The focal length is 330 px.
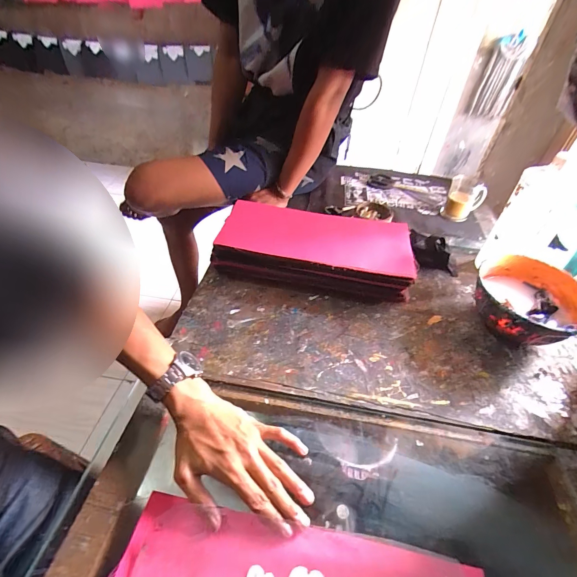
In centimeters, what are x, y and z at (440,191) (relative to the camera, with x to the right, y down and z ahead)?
(40.3, -25.7, 86.7)

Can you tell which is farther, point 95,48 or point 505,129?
point 95,48

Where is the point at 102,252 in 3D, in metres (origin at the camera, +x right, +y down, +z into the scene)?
(-1.236, -0.242, 2.169)

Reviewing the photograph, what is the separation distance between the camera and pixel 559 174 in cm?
50.9

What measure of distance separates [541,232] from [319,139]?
42.9cm

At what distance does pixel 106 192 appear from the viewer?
2.130 m

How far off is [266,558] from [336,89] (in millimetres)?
665

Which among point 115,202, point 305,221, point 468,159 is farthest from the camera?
point 115,202

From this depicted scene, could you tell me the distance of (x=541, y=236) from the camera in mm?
556

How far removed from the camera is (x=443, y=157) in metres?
1.651

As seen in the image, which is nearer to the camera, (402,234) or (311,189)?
(402,234)

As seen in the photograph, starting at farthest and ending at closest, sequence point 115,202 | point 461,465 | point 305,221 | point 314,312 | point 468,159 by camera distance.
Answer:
point 115,202, point 468,159, point 305,221, point 314,312, point 461,465

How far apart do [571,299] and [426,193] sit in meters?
0.433

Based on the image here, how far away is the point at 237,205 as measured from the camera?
66.2cm

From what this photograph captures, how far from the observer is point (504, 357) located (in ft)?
1.667

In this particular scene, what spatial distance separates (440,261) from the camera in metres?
0.649

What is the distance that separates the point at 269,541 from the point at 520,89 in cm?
105.4

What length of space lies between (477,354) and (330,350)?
9.12 inches

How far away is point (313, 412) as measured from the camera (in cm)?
43.8

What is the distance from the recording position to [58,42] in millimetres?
1711

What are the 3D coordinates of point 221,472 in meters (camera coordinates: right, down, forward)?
(-0.070, 0.192, 0.341)

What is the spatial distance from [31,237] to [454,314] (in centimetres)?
252.6

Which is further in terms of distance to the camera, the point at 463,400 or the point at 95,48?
the point at 95,48
